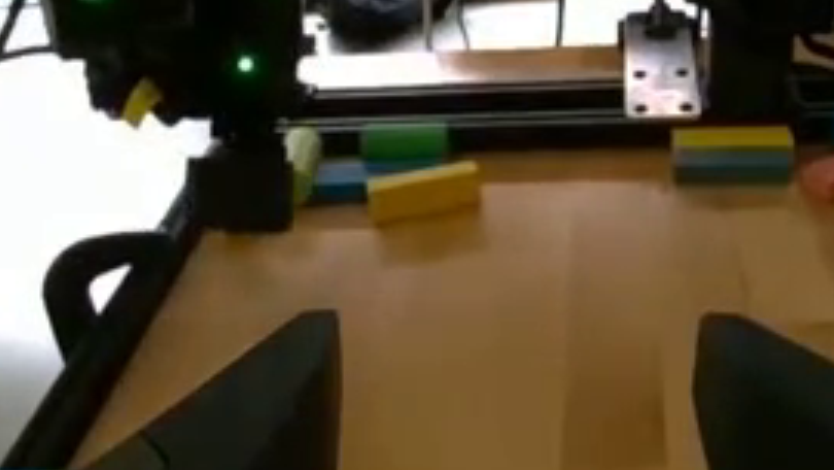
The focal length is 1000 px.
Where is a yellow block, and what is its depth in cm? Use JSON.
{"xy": [430, 193], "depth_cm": 64.3}
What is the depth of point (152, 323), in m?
0.584
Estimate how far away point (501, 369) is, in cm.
51.5
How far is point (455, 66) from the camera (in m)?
0.818
